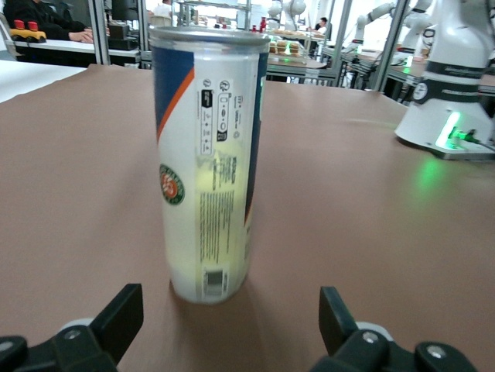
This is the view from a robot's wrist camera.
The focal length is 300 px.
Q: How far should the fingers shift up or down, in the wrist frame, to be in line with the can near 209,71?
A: The TCP, moving up or down in the tool frame to center on the can near 209,71, needs to go 12.4 centimeters up.
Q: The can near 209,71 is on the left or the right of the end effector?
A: In the photo, the can near 209,71 is found to the left of the gripper.
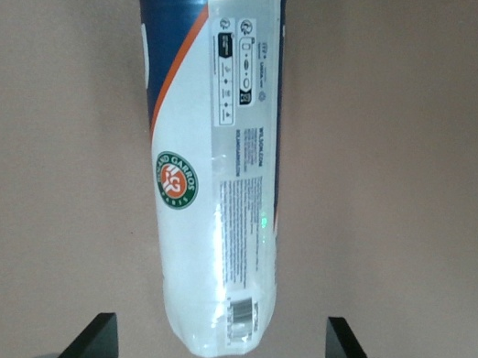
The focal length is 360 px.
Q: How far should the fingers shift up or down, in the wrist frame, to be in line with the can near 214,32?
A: The TCP, moving up or down in the tool frame to center on the can near 214,32, needs to go 13.6 centimeters up.
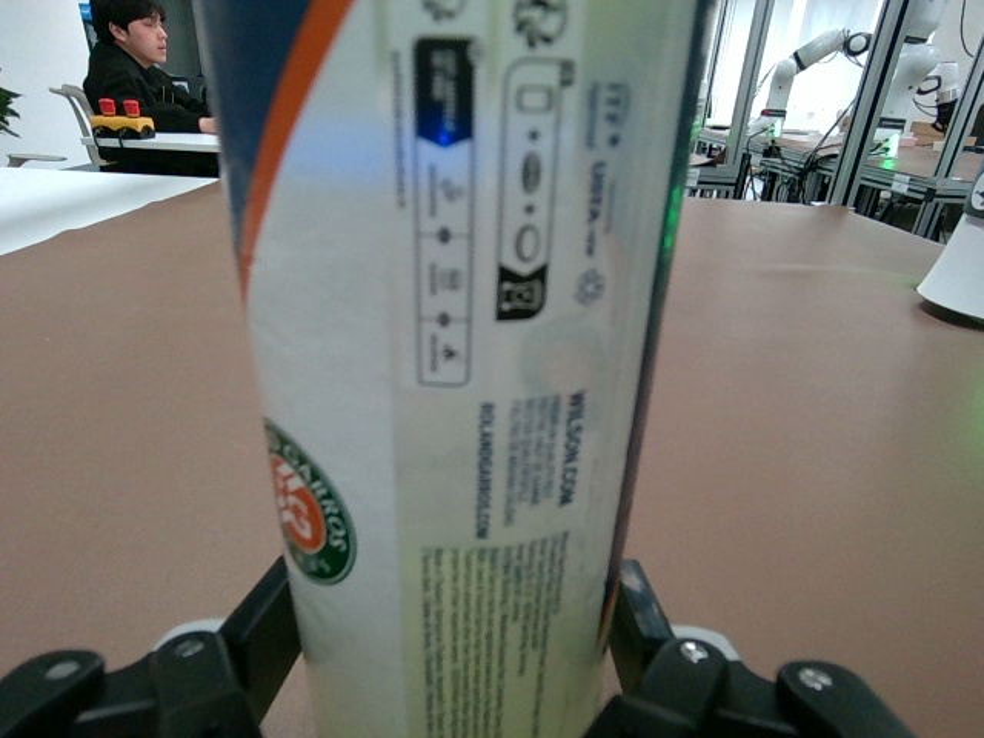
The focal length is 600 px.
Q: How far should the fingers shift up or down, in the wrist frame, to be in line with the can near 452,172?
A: The TCP, moving up or down in the tool frame to center on the can near 452,172, needs to go 9.3 centimeters up.
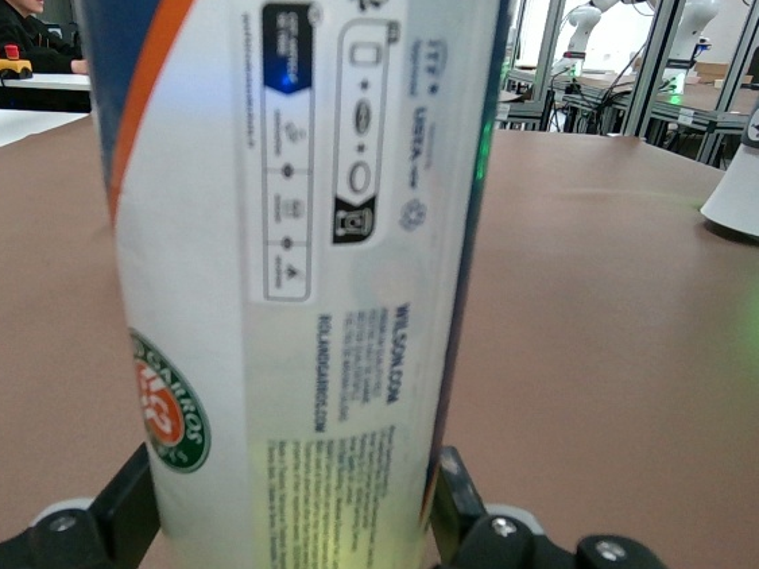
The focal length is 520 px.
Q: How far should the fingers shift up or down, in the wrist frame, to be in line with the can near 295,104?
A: The TCP, moving up or down in the tool frame to center on the can near 295,104, needs to go 9.4 centimeters up.
